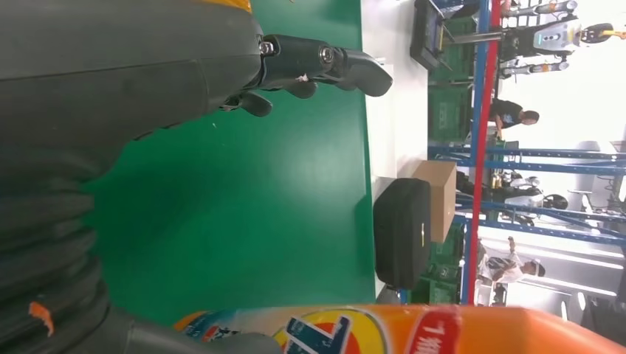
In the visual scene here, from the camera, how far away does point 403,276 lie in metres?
0.835

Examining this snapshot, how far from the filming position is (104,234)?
0.934 feet

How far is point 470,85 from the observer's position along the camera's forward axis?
6.630ft

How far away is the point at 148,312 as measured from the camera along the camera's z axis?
0.331 metres
